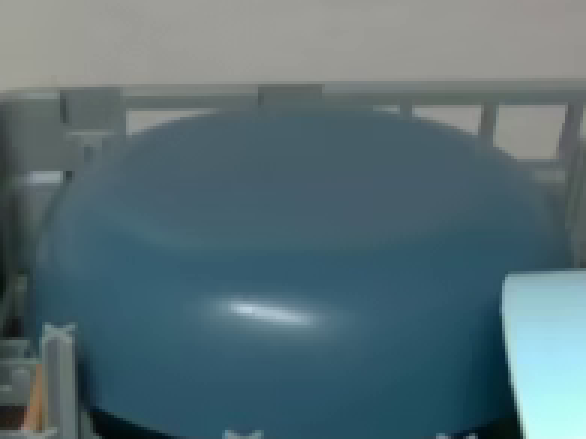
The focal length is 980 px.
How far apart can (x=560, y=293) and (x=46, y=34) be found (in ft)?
1.30

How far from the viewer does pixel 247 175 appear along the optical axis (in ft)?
1.14

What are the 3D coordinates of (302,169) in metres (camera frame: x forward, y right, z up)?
(0.351, 0.002, 0.017)

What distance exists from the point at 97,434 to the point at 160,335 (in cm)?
7.9

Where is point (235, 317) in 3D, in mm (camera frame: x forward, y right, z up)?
(285, -17, -28)

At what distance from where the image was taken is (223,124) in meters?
0.40

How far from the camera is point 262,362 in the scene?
0.928 ft

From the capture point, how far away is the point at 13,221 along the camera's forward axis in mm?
467

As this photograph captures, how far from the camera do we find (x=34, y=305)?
329 mm

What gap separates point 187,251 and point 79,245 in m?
0.04

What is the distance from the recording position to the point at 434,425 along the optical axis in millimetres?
292

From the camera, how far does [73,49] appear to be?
575 millimetres

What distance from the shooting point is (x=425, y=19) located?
0.60 meters

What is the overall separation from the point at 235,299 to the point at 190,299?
13 mm

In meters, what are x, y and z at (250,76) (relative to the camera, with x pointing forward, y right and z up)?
(0.596, -0.027, 0.083)

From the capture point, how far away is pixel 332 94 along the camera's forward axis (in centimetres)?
48.4

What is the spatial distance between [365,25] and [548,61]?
0.11 metres

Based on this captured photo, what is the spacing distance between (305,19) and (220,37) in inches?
1.90
